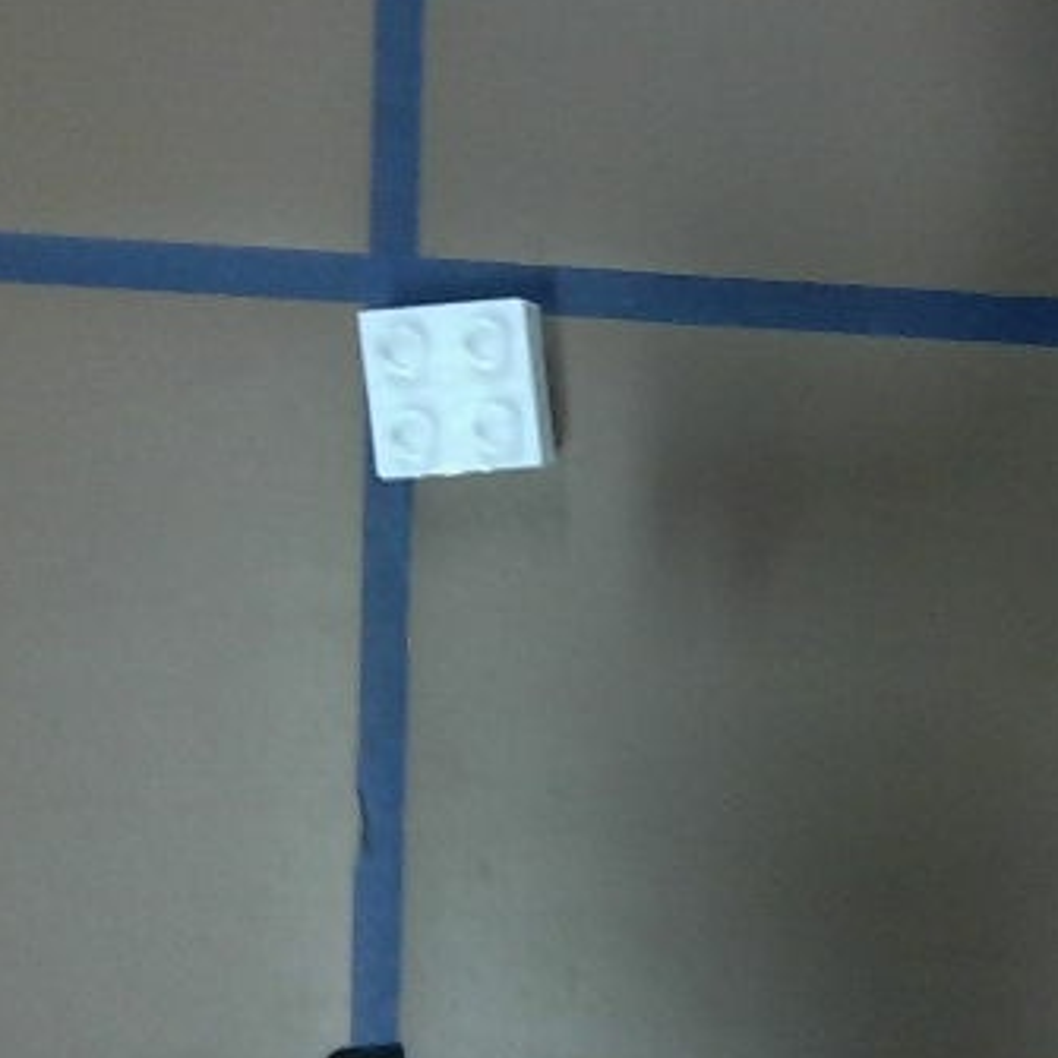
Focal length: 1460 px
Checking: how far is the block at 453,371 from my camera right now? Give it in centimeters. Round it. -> Looks like 28 cm.
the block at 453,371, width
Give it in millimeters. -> Close to 34 mm.
